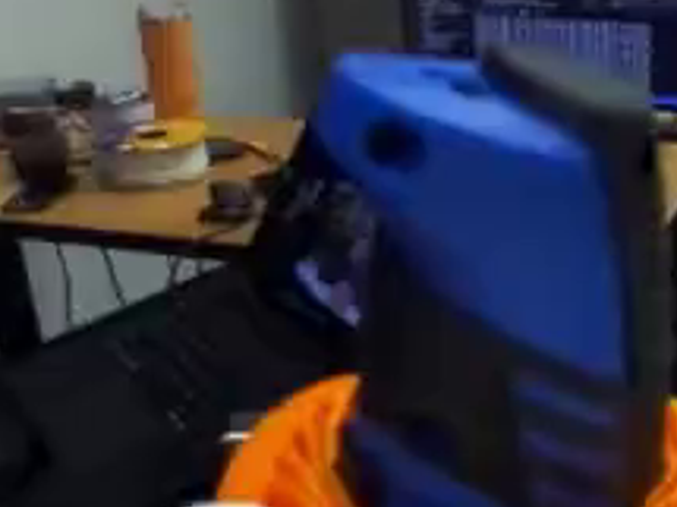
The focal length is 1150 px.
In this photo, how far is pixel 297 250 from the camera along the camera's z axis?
1.084m

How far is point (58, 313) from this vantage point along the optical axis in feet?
9.774

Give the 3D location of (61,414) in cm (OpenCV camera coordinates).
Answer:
(-24.6, 14.6, 106.9)

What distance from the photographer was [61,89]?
2.677m

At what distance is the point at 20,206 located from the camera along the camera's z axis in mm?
1981

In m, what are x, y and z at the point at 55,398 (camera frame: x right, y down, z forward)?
(-0.258, 0.135, 1.097)

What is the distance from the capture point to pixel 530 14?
1621 mm

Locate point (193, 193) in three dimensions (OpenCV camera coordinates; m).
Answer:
(-0.234, -0.097, 1.959)

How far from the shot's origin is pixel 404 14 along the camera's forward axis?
5.898 ft

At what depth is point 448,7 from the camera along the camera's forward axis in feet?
5.674

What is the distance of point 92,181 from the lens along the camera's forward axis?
2104mm

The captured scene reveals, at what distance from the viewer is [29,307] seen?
275.3 centimetres
